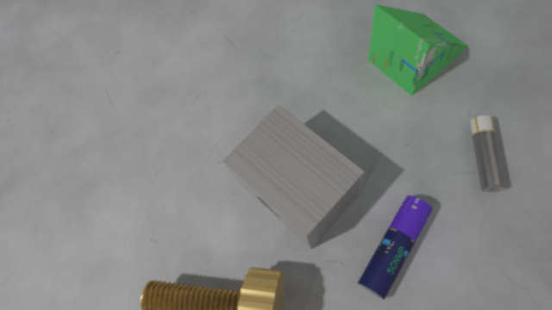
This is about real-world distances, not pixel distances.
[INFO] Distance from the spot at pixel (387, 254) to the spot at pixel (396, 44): 13.8 cm
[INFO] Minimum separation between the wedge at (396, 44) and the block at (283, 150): 8.3 cm
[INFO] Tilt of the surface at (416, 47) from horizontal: 90°
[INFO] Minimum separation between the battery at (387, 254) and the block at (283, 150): 2.7 cm
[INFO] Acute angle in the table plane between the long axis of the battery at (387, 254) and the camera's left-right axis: 57°
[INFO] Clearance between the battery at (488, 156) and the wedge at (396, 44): 4.3 cm
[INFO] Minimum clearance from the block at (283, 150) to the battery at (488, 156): 7.7 cm
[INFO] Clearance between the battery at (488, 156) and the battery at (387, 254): 3.6 cm
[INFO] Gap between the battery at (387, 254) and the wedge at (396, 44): 8.0 cm
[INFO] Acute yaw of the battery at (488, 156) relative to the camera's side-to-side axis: 89°
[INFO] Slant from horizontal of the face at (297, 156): 0°
